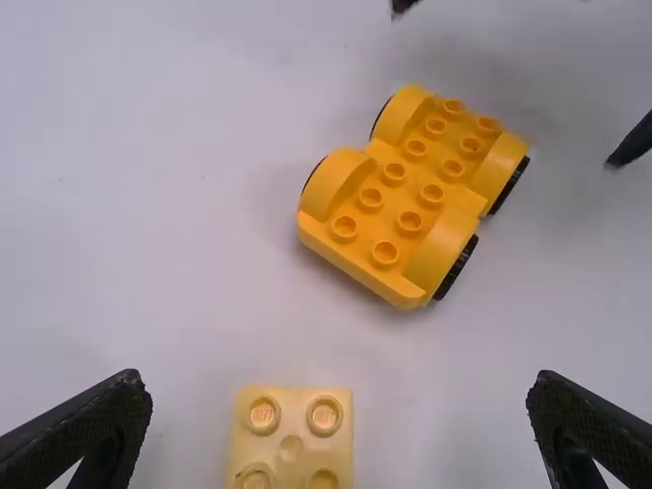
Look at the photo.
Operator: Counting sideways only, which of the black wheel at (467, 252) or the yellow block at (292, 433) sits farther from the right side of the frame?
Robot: the yellow block
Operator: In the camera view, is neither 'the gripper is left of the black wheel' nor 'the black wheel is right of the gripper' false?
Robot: yes
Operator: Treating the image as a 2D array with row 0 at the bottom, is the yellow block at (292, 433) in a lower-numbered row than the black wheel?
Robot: yes
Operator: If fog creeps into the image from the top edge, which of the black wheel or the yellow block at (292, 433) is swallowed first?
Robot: the black wheel
